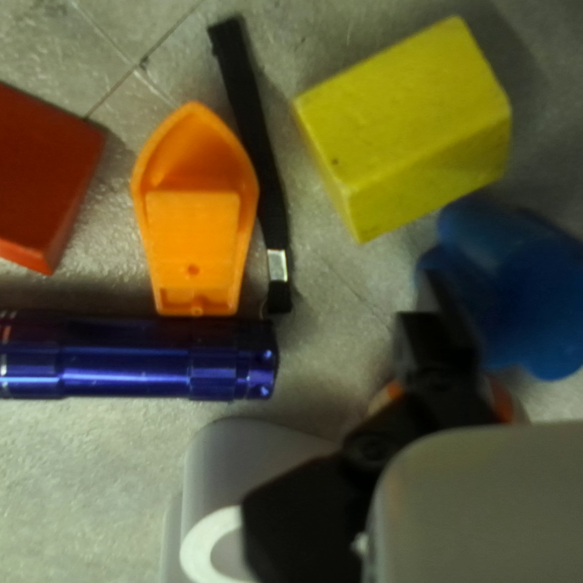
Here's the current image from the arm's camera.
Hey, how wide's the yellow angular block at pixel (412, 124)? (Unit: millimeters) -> 42 millimeters
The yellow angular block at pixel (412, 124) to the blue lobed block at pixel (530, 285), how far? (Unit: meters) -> 0.048 meters
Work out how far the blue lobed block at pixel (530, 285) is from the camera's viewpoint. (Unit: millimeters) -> 137 millimeters
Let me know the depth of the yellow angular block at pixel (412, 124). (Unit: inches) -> 4.8 inches
